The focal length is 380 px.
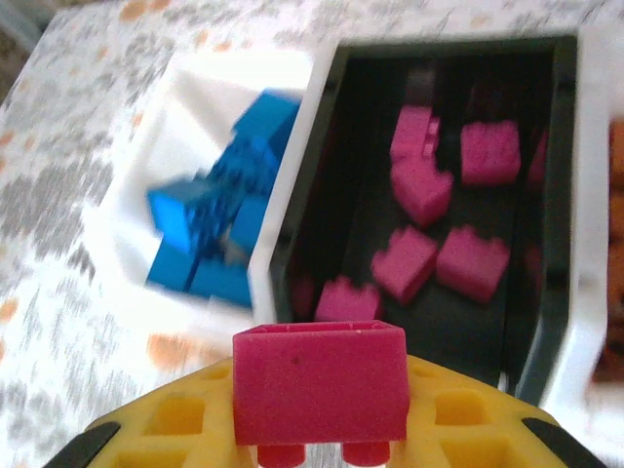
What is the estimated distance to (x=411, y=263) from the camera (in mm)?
203

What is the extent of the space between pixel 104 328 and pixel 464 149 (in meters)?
0.286

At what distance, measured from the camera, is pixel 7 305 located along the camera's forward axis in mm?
328

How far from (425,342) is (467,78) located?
145mm

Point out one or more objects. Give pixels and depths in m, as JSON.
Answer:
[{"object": "pink lego", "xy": [320, 384], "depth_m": 0.065}, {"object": "black container", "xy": [478, 327], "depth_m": 0.209}]

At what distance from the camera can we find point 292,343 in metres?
0.066

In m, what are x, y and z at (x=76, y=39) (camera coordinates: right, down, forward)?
(-0.298, -0.243, 0.471)

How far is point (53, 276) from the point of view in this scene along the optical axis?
32.5 cm

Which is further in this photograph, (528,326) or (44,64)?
(44,64)

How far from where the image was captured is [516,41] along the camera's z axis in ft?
0.601

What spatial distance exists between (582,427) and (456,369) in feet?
0.209

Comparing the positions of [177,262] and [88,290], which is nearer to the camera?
[177,262]

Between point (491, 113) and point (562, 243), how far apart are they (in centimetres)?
10.5

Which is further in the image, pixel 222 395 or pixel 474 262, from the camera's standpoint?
pixel 474 262

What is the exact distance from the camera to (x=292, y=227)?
0.181 m

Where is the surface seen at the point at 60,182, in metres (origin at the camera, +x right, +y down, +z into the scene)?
(-0.250, -0.050, 0.371)

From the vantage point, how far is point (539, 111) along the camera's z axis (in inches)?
7.42

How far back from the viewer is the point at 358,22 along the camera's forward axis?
0.333 m
